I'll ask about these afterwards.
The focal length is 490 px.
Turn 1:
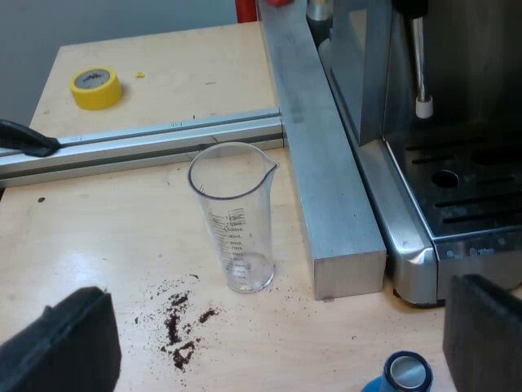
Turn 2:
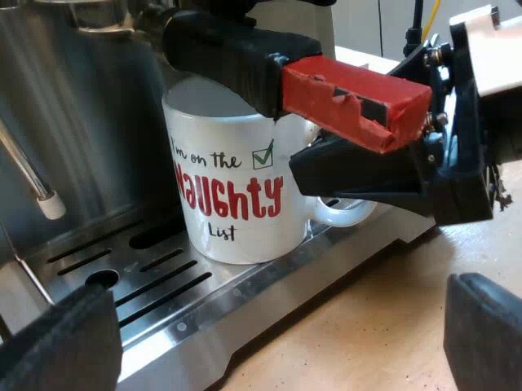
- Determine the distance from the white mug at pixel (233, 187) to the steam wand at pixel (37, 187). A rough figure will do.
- Roughly 123 mm.
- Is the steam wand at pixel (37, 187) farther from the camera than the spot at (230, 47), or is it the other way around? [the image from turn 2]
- The steam wand at pixel (37, 187).
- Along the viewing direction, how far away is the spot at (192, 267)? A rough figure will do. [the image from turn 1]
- Roughly 407 mm.
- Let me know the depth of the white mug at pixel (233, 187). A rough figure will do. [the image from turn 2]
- Roughly 262 mm.
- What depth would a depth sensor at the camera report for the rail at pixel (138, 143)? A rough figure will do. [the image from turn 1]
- Roughly 488 mm.
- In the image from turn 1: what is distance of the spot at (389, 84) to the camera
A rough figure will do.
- Roughly 377 mm.
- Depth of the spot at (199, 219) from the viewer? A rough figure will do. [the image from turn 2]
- Roughly 286 mm.
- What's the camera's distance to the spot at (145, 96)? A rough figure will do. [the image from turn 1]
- Roughly 582 mm.
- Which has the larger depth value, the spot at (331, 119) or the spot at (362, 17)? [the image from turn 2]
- The spot at (362, 17).
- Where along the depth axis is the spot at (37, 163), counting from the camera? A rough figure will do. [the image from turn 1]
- Roughly 491 mm.
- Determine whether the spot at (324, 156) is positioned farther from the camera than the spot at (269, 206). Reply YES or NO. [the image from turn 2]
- NO.
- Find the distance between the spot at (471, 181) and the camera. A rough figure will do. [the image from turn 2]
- Roughly 174 mm.
